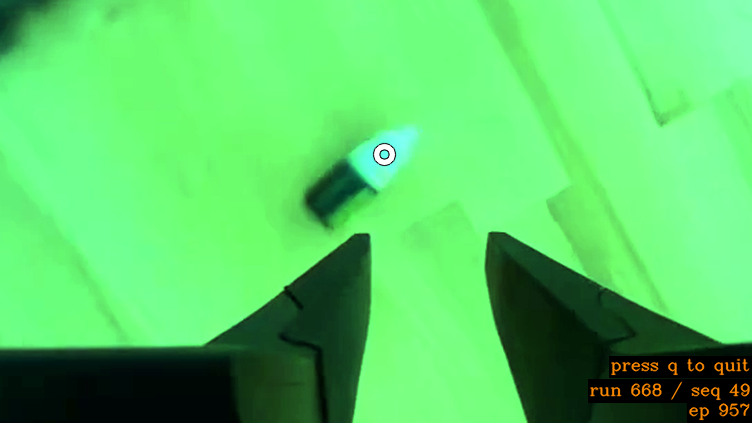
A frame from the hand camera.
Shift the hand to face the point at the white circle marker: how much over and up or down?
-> left 1.5 cm, up 0.6 cm
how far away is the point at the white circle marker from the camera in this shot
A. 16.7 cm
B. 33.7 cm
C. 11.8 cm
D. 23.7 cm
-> A
